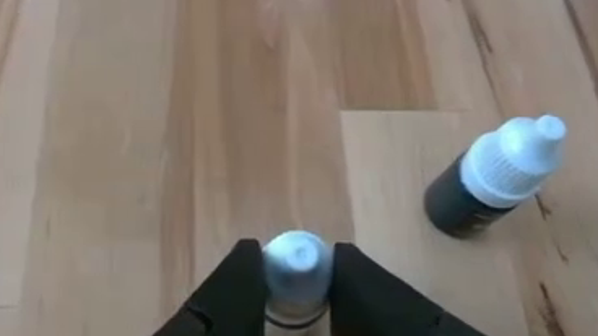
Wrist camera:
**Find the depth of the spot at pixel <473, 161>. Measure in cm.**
about 12.8 cm

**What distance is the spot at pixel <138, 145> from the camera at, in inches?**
about 5.8 in

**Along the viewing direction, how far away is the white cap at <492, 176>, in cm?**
about 12.4 cm

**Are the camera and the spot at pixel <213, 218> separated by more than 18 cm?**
nope

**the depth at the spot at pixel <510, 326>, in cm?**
about 14.4 cm

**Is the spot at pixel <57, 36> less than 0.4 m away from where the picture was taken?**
yep

